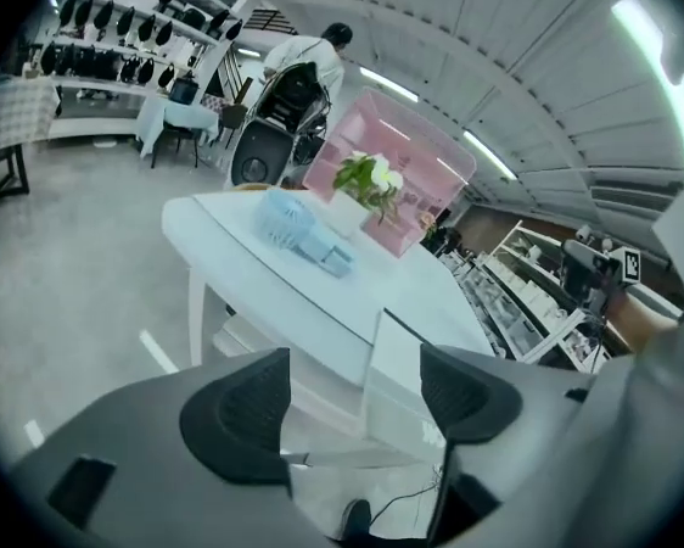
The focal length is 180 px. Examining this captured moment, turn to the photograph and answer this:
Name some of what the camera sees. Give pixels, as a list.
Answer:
- notebook (393, 352)

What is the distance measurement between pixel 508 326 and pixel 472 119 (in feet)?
11.087

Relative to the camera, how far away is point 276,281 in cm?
16.7

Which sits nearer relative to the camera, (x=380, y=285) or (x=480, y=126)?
(x=380, y=285)

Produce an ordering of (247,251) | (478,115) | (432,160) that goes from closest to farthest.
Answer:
(247,251) → (432,160) → (478,115)

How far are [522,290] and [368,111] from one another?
8.453 ft

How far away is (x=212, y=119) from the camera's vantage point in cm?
130.5

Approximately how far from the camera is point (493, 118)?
1.699m

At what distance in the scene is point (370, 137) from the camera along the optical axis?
360 millimetres

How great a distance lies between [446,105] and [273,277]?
13.735 ft

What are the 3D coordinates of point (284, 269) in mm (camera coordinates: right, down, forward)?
(-58, -4, 181)

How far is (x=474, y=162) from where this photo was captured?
30.2 centimetres

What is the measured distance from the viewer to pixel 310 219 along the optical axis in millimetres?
195

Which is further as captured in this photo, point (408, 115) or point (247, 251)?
point (408, 115)

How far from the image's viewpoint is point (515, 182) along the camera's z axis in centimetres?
269.7

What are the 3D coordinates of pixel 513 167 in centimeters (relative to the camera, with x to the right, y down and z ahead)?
(329.8, -204.4, 236.8)

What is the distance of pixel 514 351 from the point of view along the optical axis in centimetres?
135.3

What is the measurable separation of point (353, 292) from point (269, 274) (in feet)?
0.323
